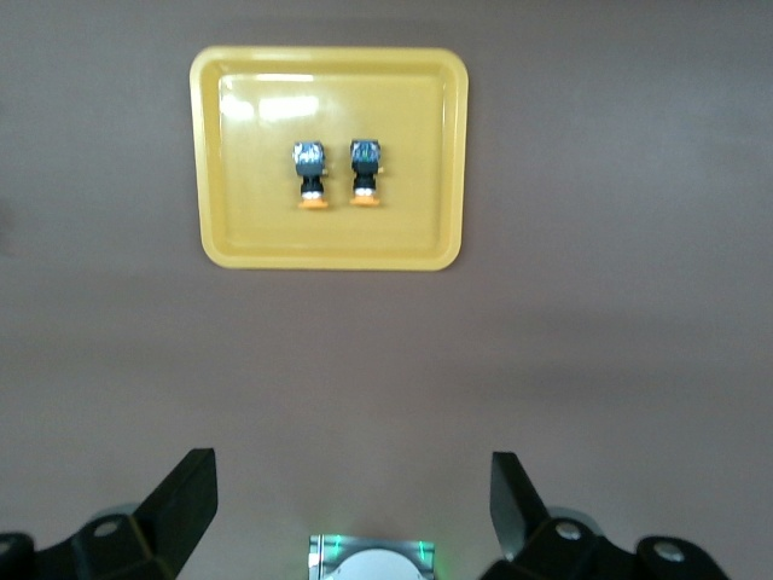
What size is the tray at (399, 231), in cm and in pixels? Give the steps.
True size: about 33.4 cm
Edges: (196, 157), (464, 159)
Size in pixels = sqrt((464 - 196)^2 + (159 - 157)^2) = 268 px
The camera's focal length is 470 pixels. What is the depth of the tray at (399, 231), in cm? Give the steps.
Distance from the camera = focal length * true size / size in pixels = 470 * 33.4 / 268 = 58.6 cm
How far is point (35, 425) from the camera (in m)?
0.688
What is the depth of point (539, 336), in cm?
64.8
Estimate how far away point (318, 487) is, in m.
0.705
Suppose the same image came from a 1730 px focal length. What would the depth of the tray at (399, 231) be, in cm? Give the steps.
Distance from the camera = focal length * true size / size in pixels = 1730 * 33.4 / 268 = 215.6 cm
